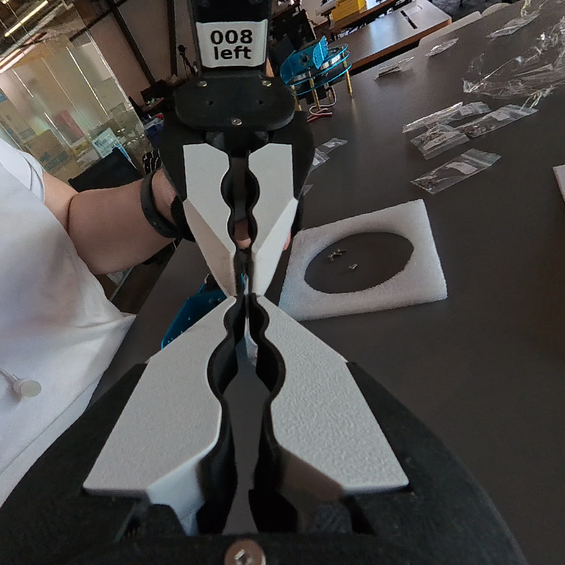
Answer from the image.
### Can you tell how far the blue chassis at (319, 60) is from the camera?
approximately 0.601 m

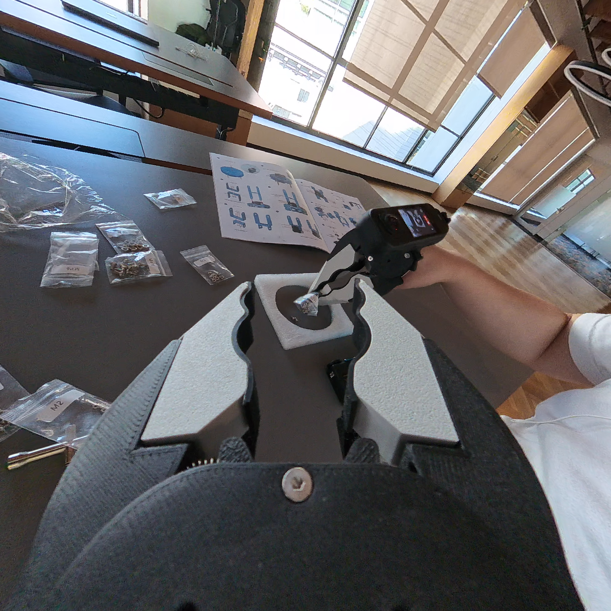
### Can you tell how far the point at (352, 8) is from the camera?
approximately 2.896 m

